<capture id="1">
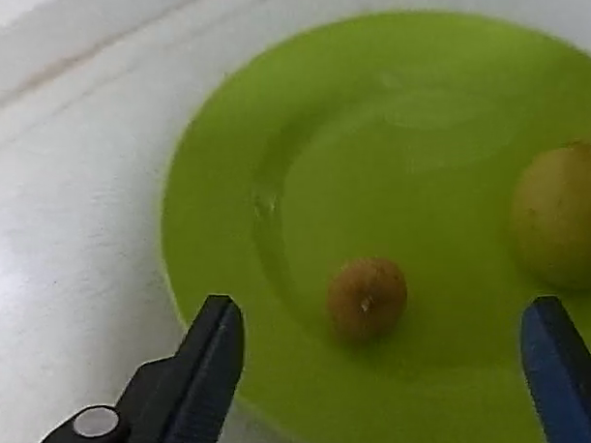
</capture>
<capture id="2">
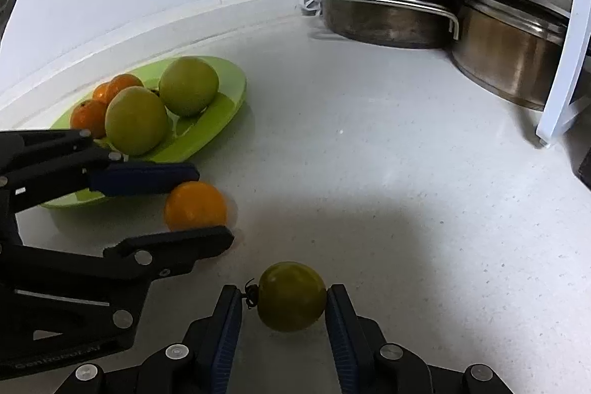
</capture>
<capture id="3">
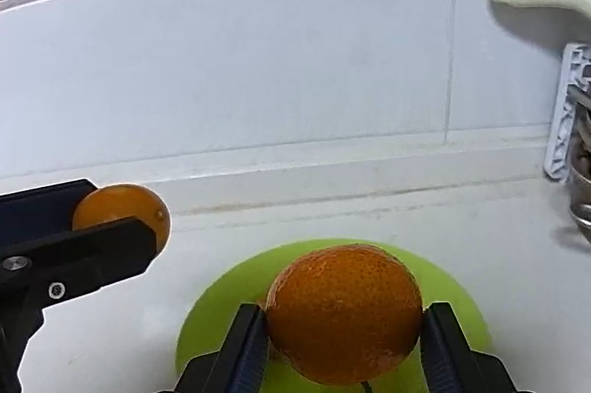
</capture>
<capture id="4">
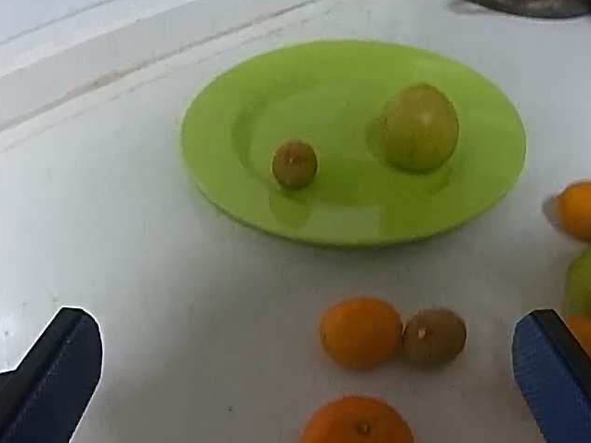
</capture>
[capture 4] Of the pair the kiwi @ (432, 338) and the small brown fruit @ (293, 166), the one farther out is the small brown fruit.
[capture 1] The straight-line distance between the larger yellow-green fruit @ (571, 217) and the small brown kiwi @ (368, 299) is 0.071 m.
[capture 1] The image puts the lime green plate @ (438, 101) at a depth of 0.274 m.
